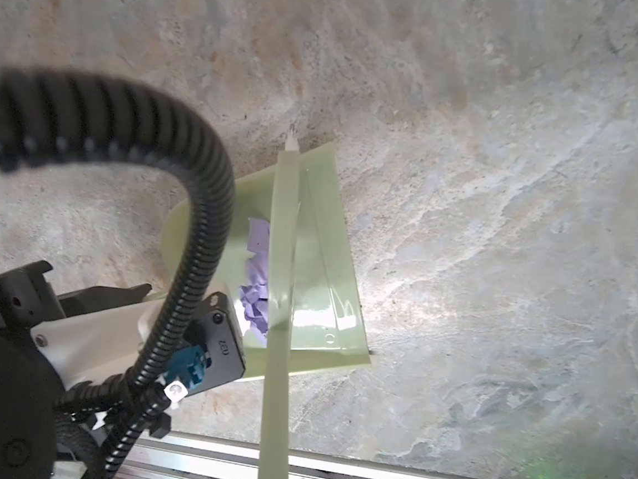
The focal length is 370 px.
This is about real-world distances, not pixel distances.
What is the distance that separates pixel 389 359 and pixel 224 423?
0.152 m

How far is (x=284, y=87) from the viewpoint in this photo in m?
0.225

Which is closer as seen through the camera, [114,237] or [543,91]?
[543,91]

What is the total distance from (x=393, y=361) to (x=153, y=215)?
193 mm

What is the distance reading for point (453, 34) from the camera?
0.673 ft

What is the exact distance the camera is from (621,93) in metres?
0.198

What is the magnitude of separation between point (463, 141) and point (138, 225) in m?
0.217

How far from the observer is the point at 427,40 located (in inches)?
8.17

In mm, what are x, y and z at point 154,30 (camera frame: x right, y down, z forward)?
(-101, -116, 233)

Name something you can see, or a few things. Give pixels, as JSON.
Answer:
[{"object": "brush", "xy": [279, 286]}]

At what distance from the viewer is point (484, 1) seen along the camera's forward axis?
0.200 m

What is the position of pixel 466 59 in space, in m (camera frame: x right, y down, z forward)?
(0.067, -0.077, 0.206)

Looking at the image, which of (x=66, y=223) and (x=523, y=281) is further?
(x=66, y=223)

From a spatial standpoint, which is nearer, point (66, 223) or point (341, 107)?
point (341, 107)

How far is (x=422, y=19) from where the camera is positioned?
20.6 cm

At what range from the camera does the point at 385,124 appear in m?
0.219

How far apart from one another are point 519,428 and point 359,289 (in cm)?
12.8

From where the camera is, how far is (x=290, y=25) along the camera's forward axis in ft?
0.715
